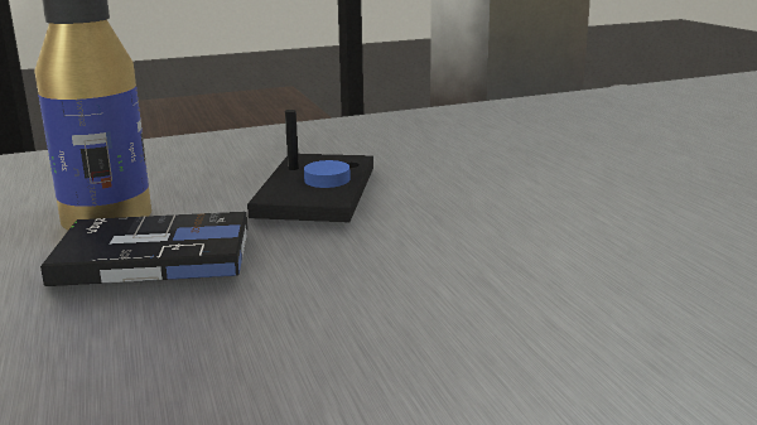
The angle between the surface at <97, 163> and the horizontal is 90 deg.
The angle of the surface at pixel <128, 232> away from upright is 90 deg.
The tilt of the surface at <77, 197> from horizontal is 90 deg.
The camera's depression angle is 23 deg.
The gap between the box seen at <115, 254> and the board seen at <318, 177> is 0.6 inches.
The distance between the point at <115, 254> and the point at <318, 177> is 4.8 inches.
